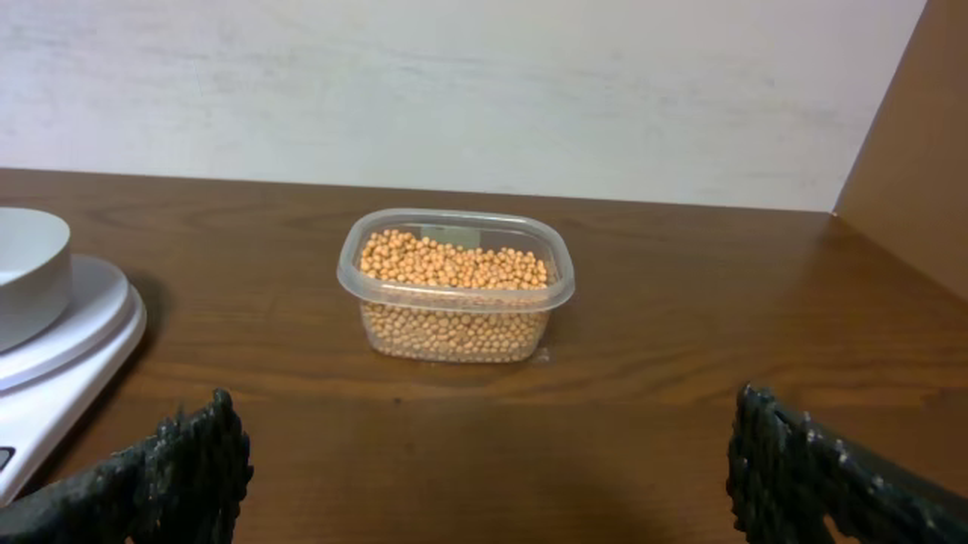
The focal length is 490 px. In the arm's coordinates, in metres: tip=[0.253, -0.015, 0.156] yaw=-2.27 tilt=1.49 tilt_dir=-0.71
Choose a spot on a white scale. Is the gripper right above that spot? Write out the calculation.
White scale: at (58, 369)
Going straight down, the gripper lands: below the picture
Gap right in the picture ~ -0.233 m
Gap up in the picture ~ 0.146 m
Picture right, in the arm's axes = (cos(yaw), sin(yaw)) = (cos(-2.27), sin(-2.27)) = (-0.644, -0.765)
Picture up, in the arm's axes = (-sin(yaw), cos(yaw)) = (0.765, -0.644)
Move = gap right * picture right + gap up * picture up = -0.233 * (-0.644, -0.765) + 0.146 * (0.765, -0.644) = (0.262, 0.084) m
New position = tip + move = (0.253, -0.015) + (0.262, 0.084) = (0.515, 0.069) m
Length of the move = sqrt(0.262**2 + 0.084**2) = 0.275 m
Lined up (within 0.02 m)? 0.275 >= 0.02, so no
